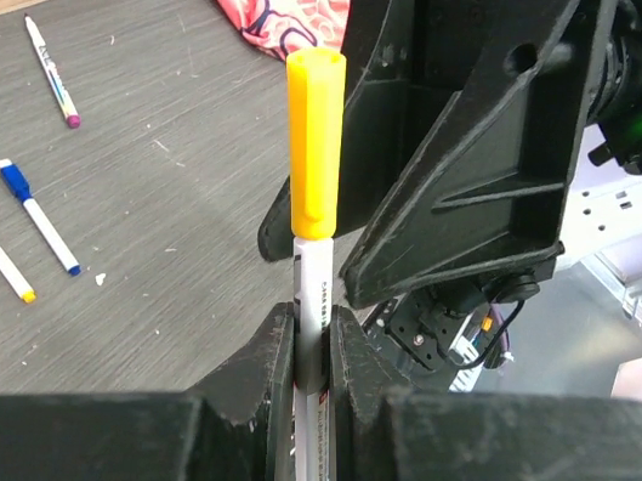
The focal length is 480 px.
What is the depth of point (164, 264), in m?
0.414
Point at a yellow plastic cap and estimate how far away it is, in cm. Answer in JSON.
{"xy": [316, 68], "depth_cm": 9.4}
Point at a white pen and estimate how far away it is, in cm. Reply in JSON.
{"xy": [13, 177], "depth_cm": 37.5}
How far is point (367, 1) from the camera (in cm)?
16.7
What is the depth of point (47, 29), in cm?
46.4
